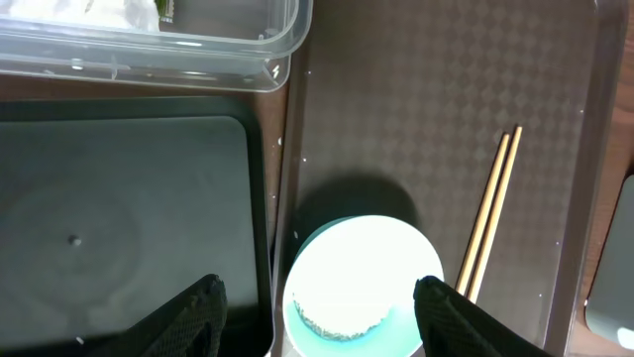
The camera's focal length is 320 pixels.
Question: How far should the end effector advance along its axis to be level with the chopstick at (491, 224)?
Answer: around 178 mm

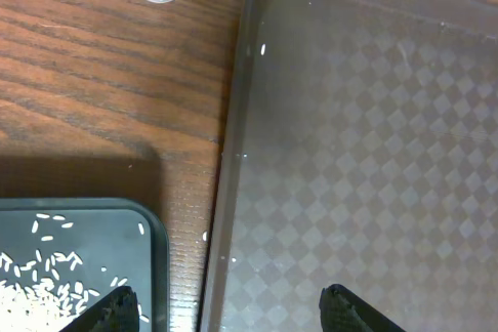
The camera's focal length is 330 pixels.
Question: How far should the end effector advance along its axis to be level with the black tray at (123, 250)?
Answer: around 92 mm

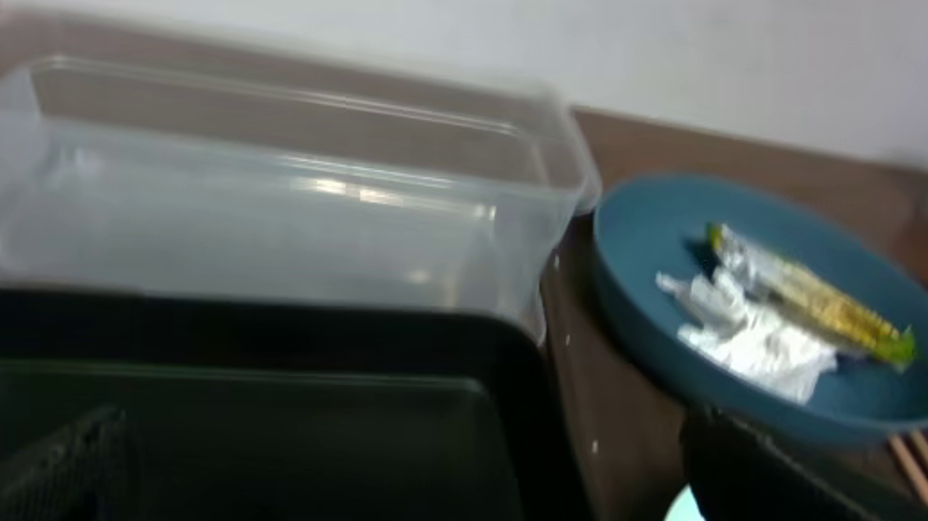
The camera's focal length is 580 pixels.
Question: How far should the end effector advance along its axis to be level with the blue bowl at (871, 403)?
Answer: around 156 mm

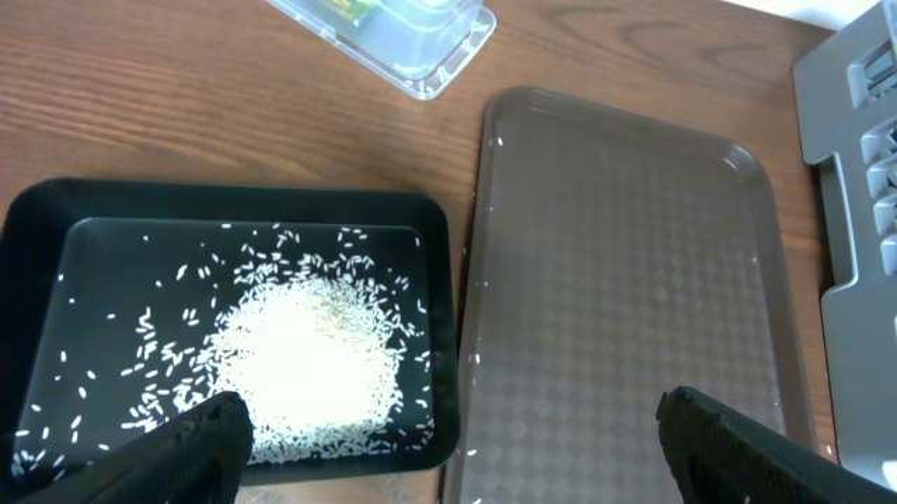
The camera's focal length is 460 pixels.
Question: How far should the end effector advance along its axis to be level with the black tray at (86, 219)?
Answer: around 218 mm

